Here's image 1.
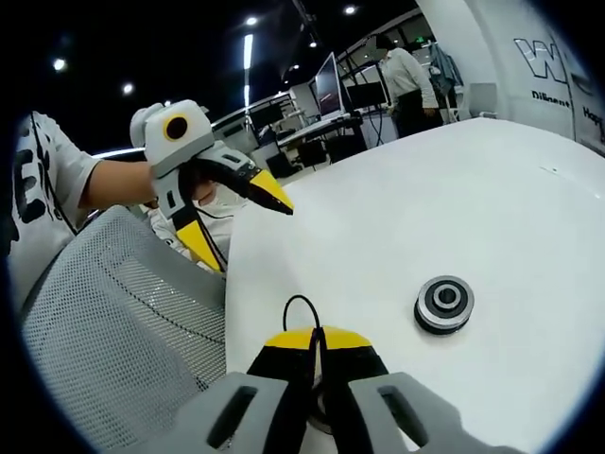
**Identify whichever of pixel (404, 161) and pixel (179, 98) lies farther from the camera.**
Pixel (179, 98).

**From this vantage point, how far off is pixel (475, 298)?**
Approx. 11 centimetres.

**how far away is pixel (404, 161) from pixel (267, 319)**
Approx. 39 centimetres.

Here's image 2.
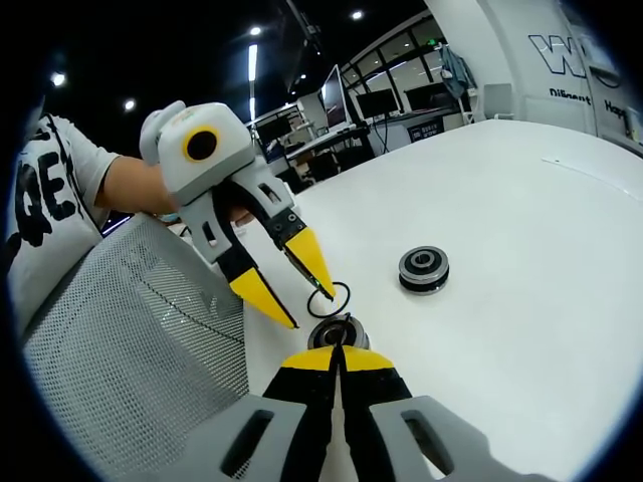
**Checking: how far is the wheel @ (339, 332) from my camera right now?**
Approx. 13 centimetres.

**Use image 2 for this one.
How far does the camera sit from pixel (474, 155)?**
Approx. 36 centimetres.

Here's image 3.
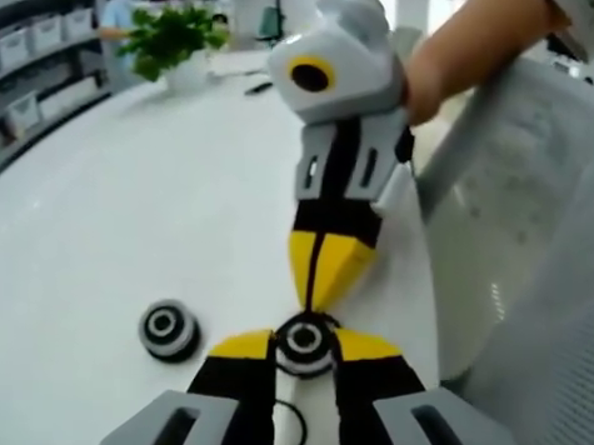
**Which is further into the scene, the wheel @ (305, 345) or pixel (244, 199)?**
Pixel (244, 199).

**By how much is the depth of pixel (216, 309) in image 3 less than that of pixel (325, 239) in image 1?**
7 centimetres.

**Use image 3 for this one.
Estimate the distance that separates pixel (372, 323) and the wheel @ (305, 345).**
Approx. 5 centimetres.

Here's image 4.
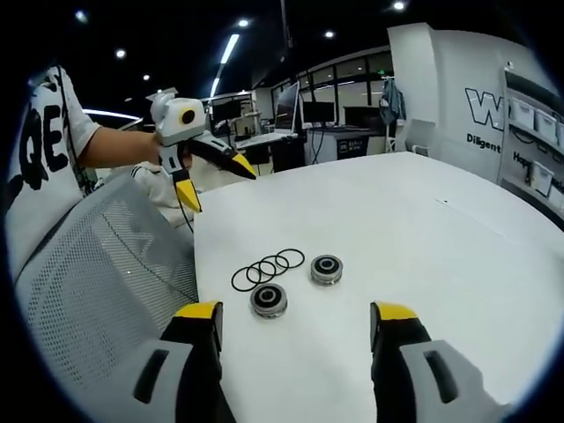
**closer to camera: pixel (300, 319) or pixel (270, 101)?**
Pixel (300, 319).

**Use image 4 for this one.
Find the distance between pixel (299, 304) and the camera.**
Approx. 20 centimetres.

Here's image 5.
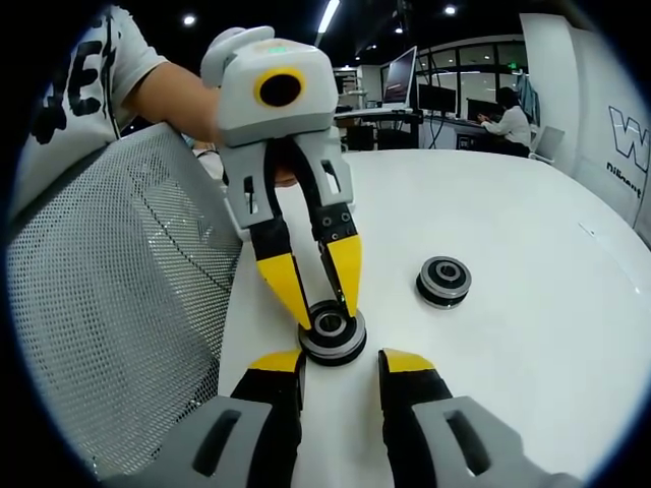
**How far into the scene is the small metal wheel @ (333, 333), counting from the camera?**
Approx. 12 centimetres.

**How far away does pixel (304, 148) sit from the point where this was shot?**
Approx. 13 centimetres.

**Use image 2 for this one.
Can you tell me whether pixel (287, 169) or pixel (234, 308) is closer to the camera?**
Pixel (234, 308).

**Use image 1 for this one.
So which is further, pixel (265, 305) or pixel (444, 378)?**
Pixel (265, 305).

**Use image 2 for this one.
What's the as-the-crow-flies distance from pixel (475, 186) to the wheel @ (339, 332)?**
Approx. 28 centimetres.

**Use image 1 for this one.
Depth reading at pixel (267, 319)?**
Approx. 17 centimetres.

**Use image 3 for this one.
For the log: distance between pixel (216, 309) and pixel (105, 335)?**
Approx. 10 centimetres.

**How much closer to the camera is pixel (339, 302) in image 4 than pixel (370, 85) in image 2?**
334 centimetres.

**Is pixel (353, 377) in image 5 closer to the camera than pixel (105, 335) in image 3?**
Yep.

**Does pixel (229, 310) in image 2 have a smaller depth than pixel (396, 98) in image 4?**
Yep.

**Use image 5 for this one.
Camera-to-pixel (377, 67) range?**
Approx. 358 centimetres.

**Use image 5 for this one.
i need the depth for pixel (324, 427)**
Approx. 9 centimetres.

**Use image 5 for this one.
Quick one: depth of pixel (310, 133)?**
Approx. 13 centimetres.

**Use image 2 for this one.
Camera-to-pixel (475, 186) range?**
Approx. 25 centimetres.

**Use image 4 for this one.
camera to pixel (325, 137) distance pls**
Approx. 210 centimetres.

